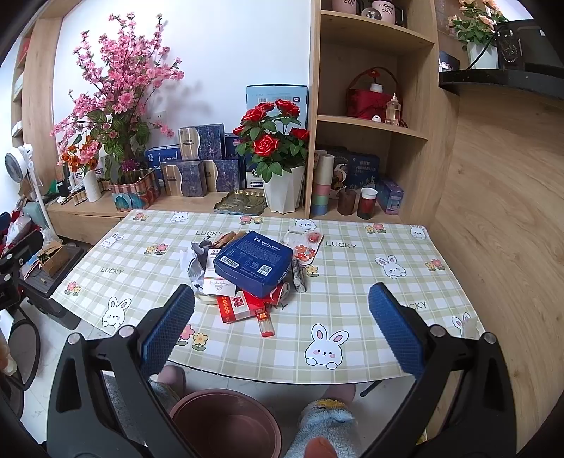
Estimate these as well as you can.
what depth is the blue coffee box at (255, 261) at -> about 43.6 centimetres
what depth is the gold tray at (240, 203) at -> about 90.9 centimetres
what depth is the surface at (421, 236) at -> about 68.0 centimetres
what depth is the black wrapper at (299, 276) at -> about 46.3 centimetres
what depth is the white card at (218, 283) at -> about 41.9 centimetres
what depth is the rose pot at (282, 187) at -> about 76.5 centimetres
